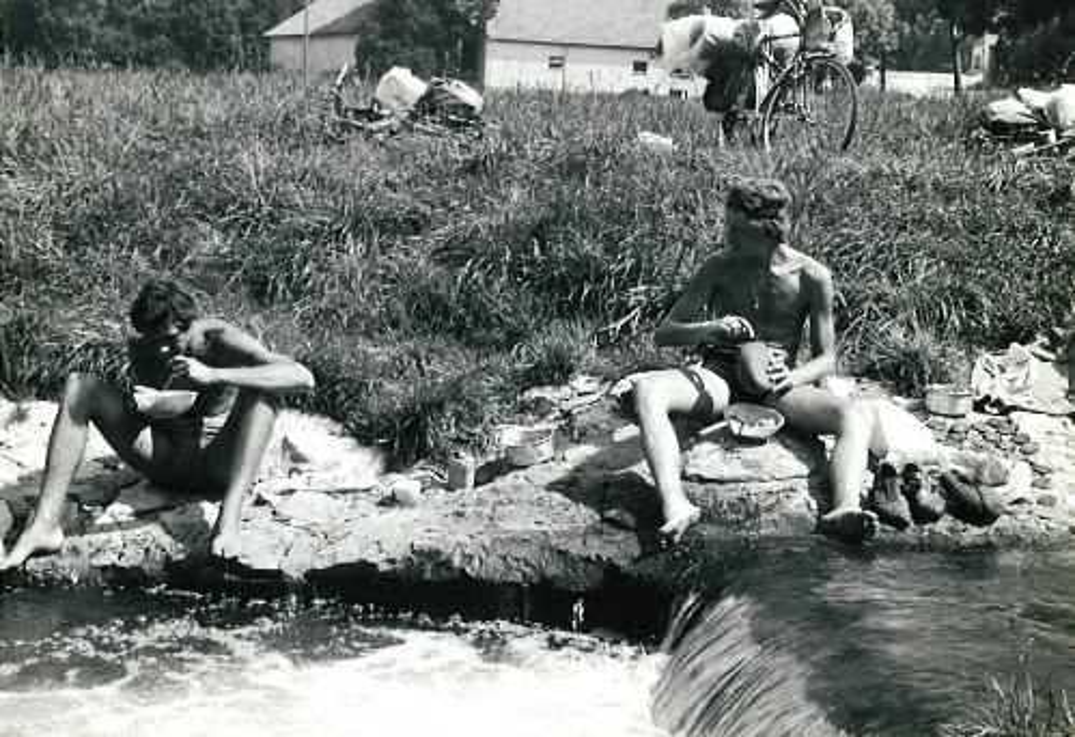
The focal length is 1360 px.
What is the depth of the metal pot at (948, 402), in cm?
712.1
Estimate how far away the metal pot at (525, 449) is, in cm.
679.7
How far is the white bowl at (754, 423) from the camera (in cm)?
606.6
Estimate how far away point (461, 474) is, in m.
6.877
